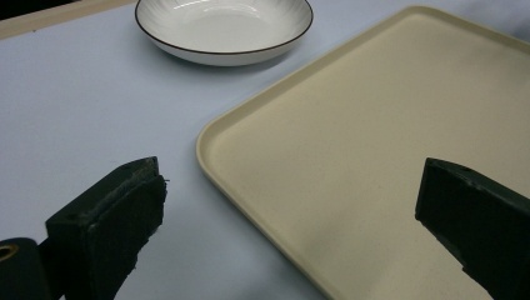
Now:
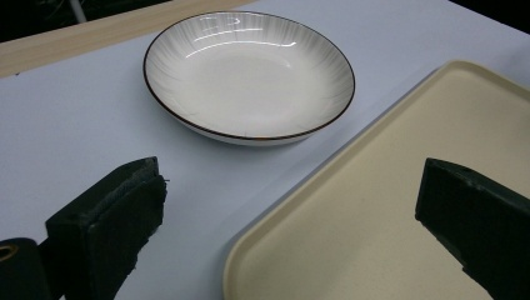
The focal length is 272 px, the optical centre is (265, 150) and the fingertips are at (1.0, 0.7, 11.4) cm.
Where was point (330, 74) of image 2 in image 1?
[296, 17]
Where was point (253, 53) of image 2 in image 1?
[230, 8]
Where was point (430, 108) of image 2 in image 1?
[388, 42]
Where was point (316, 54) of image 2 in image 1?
[285, 3]
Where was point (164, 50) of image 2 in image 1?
[152, 3]
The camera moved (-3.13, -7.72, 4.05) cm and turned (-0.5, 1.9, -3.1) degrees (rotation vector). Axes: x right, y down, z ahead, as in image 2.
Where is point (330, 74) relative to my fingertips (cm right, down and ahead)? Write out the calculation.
Same point in image 1: (296, 17)
Lens distortion: small
With the camera's turn undone = (296, 17) rotated by (0.5, -1.9, 3.1) degrees = (294, 16)
Disparity in y = 16 - 74 = -58 px
Pixels from centre = 16 - 150 = -134 px
Depth = (focal length * move down - pixels from centre * move ahead) / disparity = (272 * (-7.72) - (-134) * 4.05) / (-58) = (-2099.84 - (-542.7)) / (-58) = -1557.14 / (-58) = 26.8 cm
Right of the camera = (x - centre x) * depth / focal length = (330 - 265) * 26.8 / 272 = 6.4 cm
Down from the camera = (y - centre y) * depth / focal length = (74 - 150) * 26.8 / 272 = -7.5 cm
From the fingertips = (right, down, depth) - fingertips = (6.4, -7.5, 26.8) - (1.0, 0.7, 11.4) = (5.4, -8.2, 15.4) cm
Between the fingers? no
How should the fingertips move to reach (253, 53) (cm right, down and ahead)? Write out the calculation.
Same point in image 1: (230, 8)
Lens distortion: small
With the camera's turn undone = (230, 8) rotated by (0.5, -1.9, 3.1) degrees = (228, 2)
Disparity in y = 2 - 53 = -51 px
Pixels from centre = 2 - 150 = -148 px
Depth = (focal length * move down - pixels from centre * move ahead) / disparity = (272 * (-7.72) - (-148) * 4.05) / (-51) = (-2099.84 - (-599.4)) / (-51) = -1500.44 / (-51) = 29.4 cm
Right of the camera = (x - centre x) * depth / focal length = (253 - 265) * 29.4 / 272 = -1.3 cm
Down from the camera = (y - centre y) * depth / focal length = (53 - 150) * 29.4 / 272 = -10.5 cm
From the fingertips = (right, down, depth) - fingertips = (-1.3, -10.5, 29.4) - (1.0, 0.7, 11.4) = (-2.3, -11.2, 18.0) cm
Between the fingers? no
